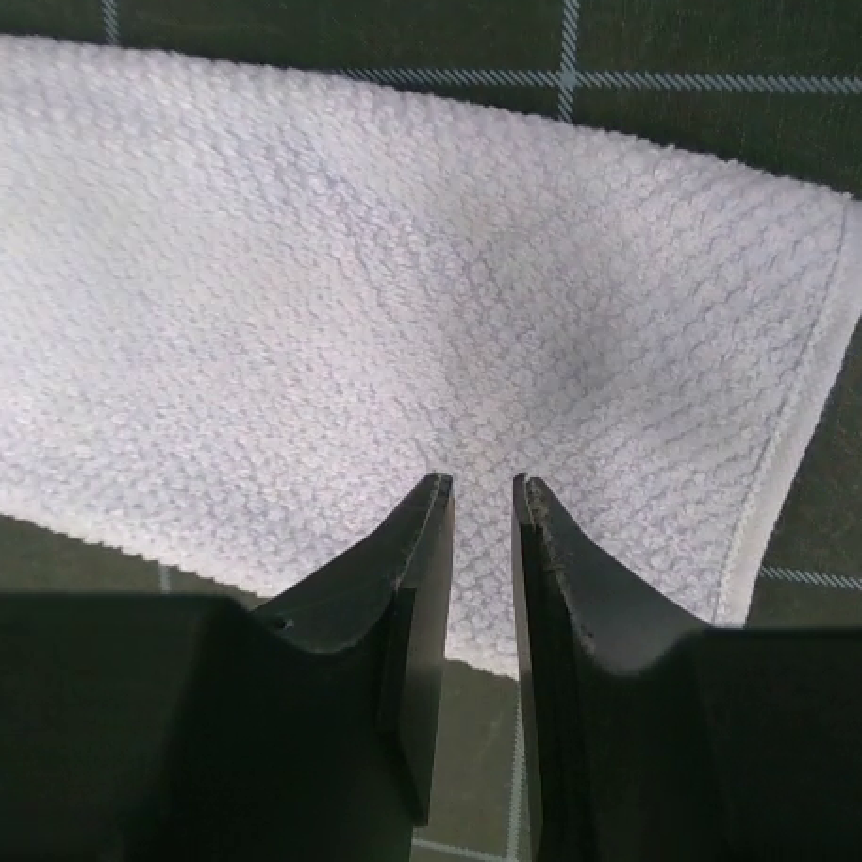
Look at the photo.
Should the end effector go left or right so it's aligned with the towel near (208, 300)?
I'd say left.
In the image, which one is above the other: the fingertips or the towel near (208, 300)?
In the image, the towel near (208, 300) is above the fingertips.
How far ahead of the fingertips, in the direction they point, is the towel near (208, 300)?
Approximately 5.0 centimetres.
